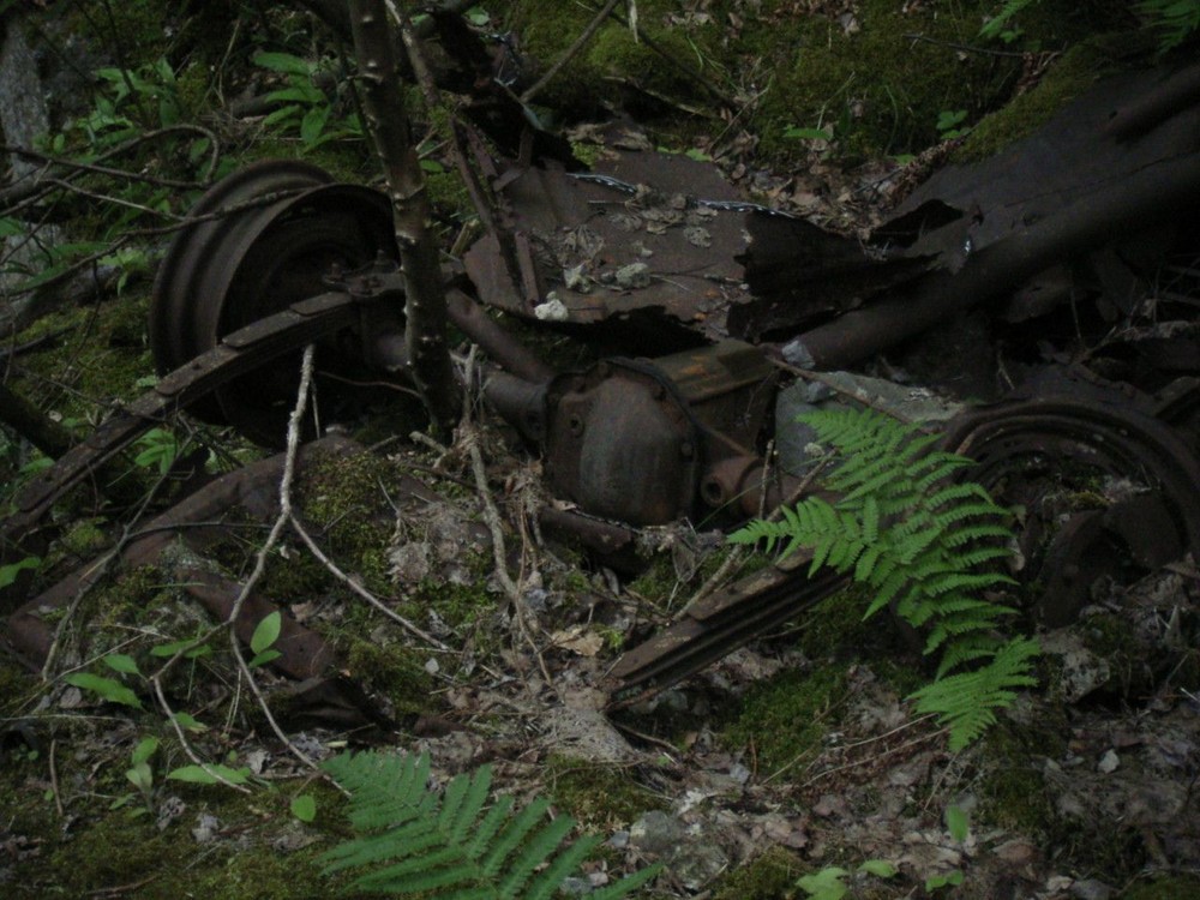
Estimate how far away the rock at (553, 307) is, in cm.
435.5
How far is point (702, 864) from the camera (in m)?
2.467
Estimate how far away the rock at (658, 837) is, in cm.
256.4
